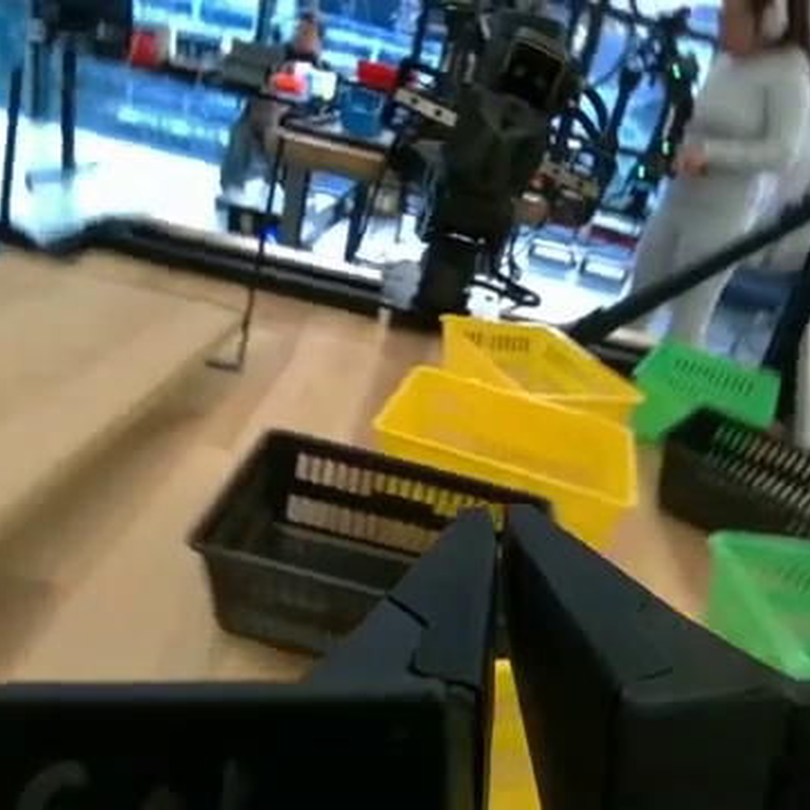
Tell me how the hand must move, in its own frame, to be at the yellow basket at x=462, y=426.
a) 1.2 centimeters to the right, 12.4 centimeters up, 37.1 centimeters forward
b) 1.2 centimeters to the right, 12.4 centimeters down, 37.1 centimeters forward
b
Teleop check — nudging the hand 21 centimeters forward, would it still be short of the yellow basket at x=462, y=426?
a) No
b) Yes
b
